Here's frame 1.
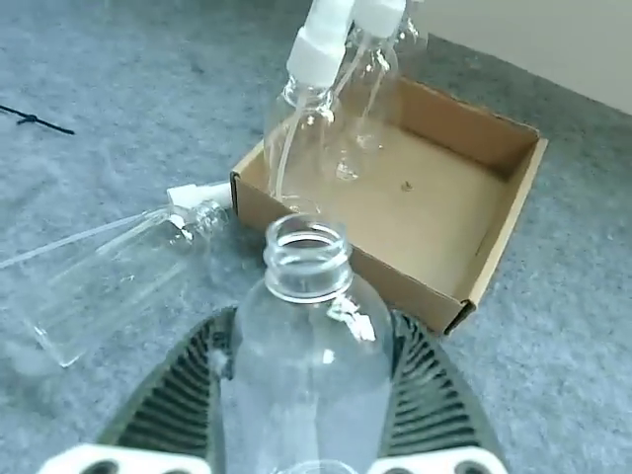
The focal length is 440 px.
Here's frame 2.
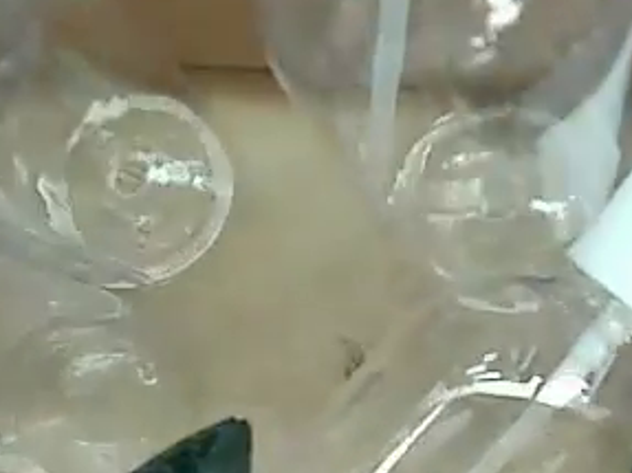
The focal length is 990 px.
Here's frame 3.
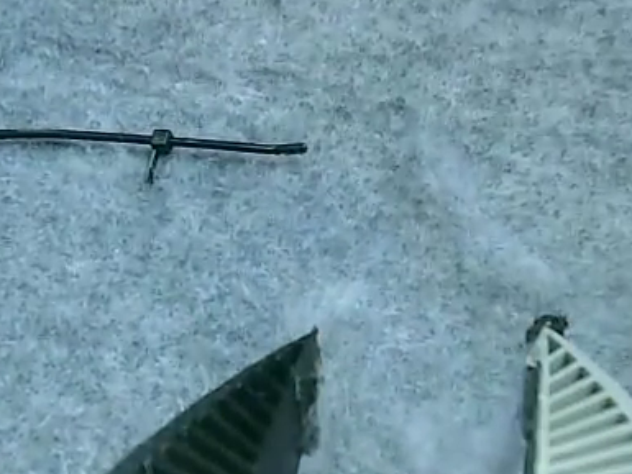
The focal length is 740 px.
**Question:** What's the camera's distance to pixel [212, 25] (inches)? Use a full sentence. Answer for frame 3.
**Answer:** The estimated depth of pixel [212, 25] from the camera is 7.2 in.

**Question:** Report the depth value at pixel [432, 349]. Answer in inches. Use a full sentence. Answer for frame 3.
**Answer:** The z-distance from the camera to pixel [432, 349] is 6.4 in.

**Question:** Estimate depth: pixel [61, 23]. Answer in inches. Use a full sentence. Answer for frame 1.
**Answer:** In camera coordinates, pixel [61, 23] has a depth of 15.2 in.

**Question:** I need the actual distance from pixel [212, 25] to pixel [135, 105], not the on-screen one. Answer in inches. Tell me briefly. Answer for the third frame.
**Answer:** Straight-line distance, pixel [212, 25] to pixel [135, 105]: 1.1 in.

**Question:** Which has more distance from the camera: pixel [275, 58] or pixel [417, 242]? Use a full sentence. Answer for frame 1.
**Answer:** Depth comparison of pixel [417, 242] and pixel [275, 58]: the farther is pixel [275, 58].

